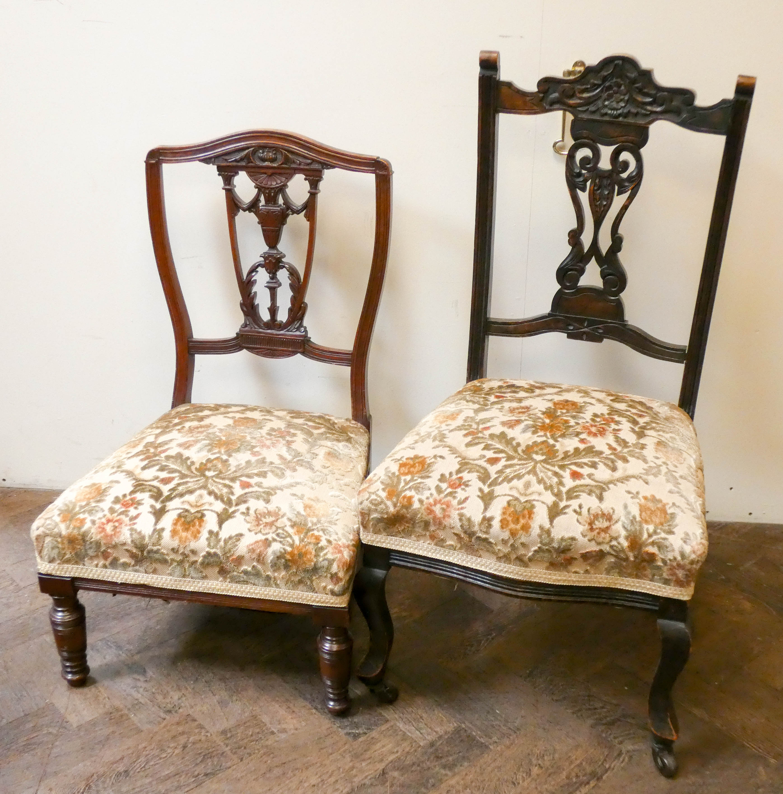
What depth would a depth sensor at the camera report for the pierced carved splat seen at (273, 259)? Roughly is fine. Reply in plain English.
2.0 m from the camera.
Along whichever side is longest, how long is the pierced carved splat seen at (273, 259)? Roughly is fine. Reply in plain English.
Around 0.3 m, longest side.
